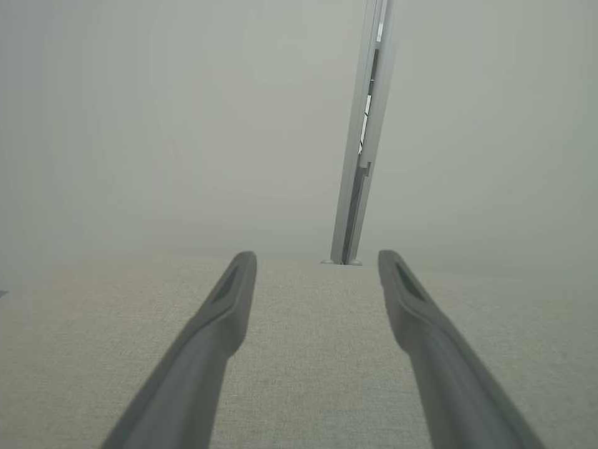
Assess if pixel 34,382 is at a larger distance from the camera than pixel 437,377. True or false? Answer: true
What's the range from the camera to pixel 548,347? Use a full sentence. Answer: Pixel 548,347 lies at roughly 12.6 inches from the camera.
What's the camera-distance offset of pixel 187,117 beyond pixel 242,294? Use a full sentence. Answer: The additional distance from the camera to pixel 187,117, beyond pixel 242,294, is 23.5 inches.
